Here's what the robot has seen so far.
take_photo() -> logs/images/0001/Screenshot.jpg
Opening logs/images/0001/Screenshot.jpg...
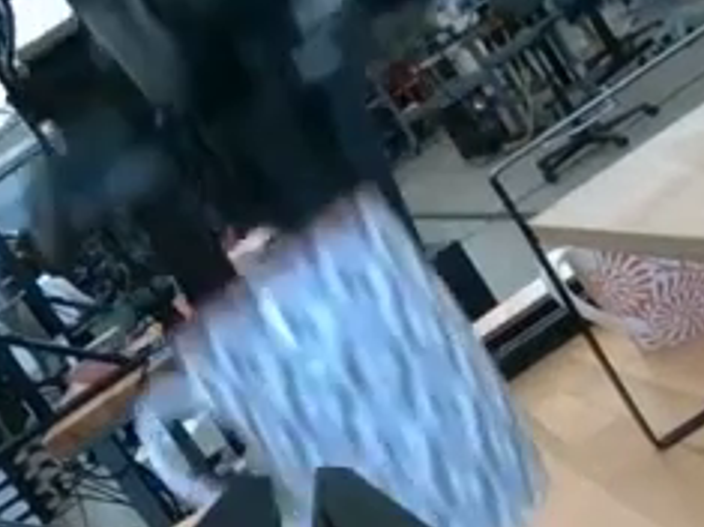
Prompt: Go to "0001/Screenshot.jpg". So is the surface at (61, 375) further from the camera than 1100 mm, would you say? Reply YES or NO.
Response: YES

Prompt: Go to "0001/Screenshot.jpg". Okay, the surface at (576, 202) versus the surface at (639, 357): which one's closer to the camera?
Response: surface at (576, 202)

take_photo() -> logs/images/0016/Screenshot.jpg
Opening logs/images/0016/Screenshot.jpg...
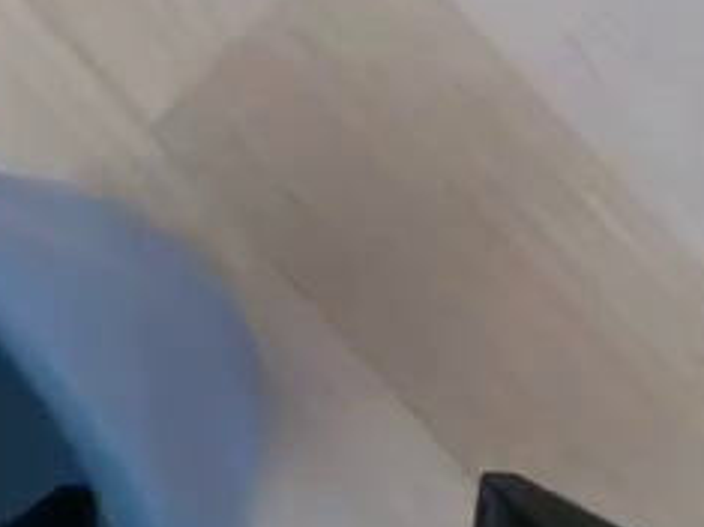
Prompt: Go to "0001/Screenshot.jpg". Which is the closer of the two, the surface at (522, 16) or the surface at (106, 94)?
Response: surface at (106, 94)

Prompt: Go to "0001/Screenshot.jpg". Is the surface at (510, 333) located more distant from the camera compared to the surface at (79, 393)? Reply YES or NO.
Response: NO

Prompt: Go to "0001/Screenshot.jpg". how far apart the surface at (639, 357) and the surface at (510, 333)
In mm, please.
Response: 149

